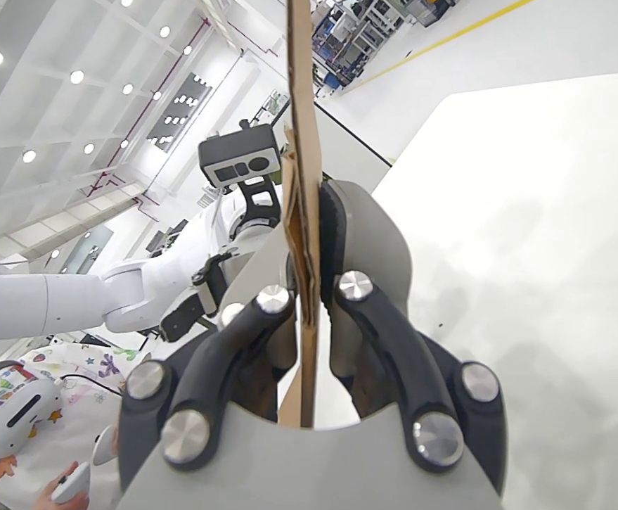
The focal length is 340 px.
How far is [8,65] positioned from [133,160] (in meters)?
2.531

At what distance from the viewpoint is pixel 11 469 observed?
0.664m

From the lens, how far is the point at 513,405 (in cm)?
24.0

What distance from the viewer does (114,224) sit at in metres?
6.076

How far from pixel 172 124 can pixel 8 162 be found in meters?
2.482

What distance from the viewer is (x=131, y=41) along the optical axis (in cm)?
510.4

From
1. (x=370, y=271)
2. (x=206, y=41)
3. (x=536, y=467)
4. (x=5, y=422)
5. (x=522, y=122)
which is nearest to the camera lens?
(x=370, y=271)

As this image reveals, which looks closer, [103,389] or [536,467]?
[536,467]

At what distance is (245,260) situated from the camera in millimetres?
298

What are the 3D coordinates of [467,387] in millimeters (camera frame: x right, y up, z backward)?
(33, -27, -71)

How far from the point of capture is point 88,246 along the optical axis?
6065 millimetres

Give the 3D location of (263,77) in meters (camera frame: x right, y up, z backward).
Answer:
(-0.860, 3.206, -5.693)

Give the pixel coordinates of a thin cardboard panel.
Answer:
[300, 130]

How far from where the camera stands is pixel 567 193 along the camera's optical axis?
274 mm

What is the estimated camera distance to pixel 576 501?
0.594ft

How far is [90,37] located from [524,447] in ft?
20.385

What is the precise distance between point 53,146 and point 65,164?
60.0cm

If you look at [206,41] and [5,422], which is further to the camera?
[206,41]
